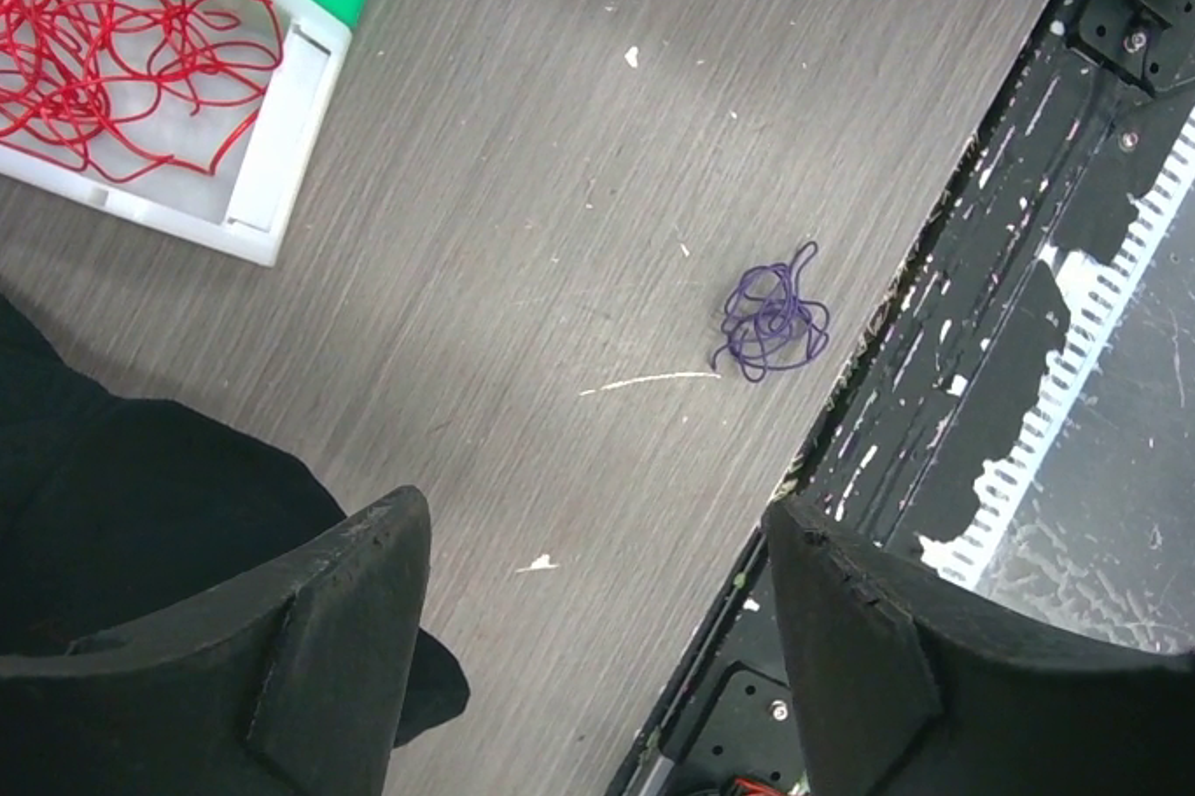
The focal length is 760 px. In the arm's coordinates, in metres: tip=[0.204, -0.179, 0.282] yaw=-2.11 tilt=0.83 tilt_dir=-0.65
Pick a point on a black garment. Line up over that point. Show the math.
Black garment: at (70, 502)
Going straight down, the gripper lands at: (543, 422)
Error right in the image ≈ -0.153 m
Error up in the image ≈ -0.015 m
Image right, in the arm's axes = (cos(yaw), sin(yaw)) = (cos(-2.11), sin(-2.11)) = (-0.513, -0.858)
Image up, in the arm's axes = (-sin(yaw), cos(yaw)) = (0.858, -0.513)
Move = error right × image right + error up × image up = -0.153 × (-0.513, -0.858) + (-0.015) × (0.858, -0.513) = (0.066, 0.139) m
New position = tip + move = (0.204, -0.179) + (0.066, 0.139) = (0.270, -0.040) m
Distance to move = √(0.066² + 0.139²) = 0.154 m
Lined up before the move (within 0.02 m)? 0.154 ≥ 0.02, so no
